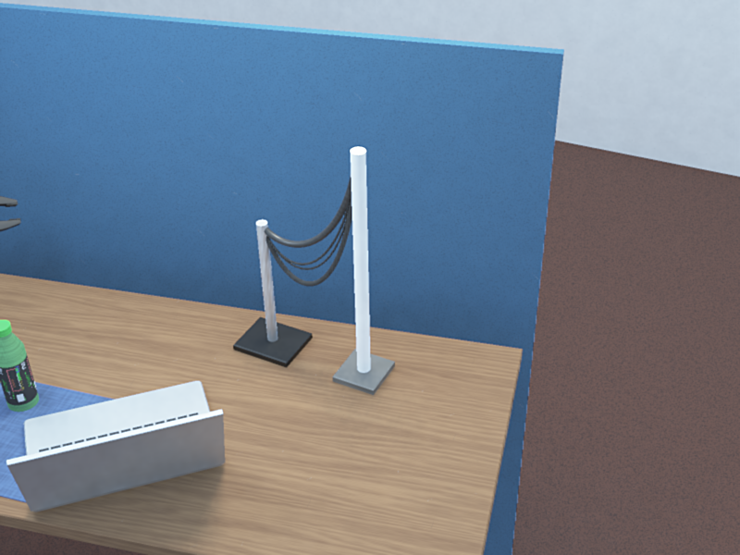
distance from camera to the laptop located at (118, 451) ... 146 cm
camera range to the surface at (237, 176) ... 199 cm
farther object (the surface at (86, 550) | the surface at (260, 46)) ... the surface at (86, 550)
